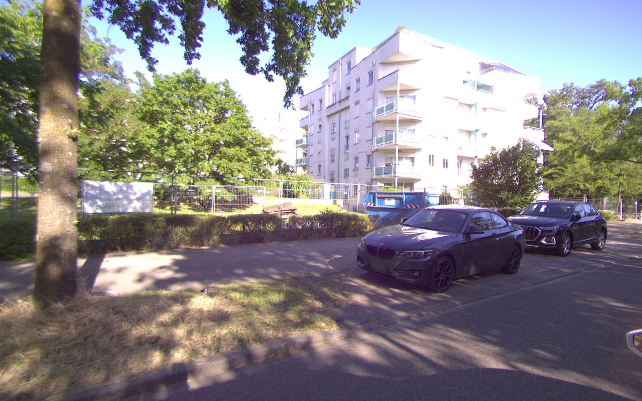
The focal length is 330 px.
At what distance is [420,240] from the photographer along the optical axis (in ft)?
18.4

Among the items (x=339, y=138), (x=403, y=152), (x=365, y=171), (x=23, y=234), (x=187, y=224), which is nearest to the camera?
(x=23, y=234)

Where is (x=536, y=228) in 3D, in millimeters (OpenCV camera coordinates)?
(6273, 726, 9683)

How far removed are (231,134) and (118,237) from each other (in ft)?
60.6

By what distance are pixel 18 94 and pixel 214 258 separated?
9391 mm

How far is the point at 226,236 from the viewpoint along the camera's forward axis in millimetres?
9974

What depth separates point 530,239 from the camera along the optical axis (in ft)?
32.2

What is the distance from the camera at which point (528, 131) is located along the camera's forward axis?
3909 centimetres

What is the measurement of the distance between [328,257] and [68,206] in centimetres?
544

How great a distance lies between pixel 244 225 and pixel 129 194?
13072 millimetres

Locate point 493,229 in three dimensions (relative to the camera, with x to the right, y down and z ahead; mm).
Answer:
(3589, 534, 6936)

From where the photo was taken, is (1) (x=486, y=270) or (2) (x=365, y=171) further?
(2) (x=365, y=171)

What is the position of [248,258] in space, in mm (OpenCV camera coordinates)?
(-1742, 1240, 7645)

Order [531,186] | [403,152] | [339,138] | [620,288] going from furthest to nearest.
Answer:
1. [339,138]
2. [403,152]
3. [531,186]
4. [620,288]

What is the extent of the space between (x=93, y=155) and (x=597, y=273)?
27601 mm

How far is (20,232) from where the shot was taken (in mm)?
7537

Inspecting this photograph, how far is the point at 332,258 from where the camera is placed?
7.98 metres

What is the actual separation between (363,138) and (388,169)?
227 inches

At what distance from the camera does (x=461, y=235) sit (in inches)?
240

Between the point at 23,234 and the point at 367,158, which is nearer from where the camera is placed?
the point at 23,234

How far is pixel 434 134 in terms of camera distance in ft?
106

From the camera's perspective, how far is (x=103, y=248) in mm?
8113

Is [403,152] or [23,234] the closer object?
[23,234]
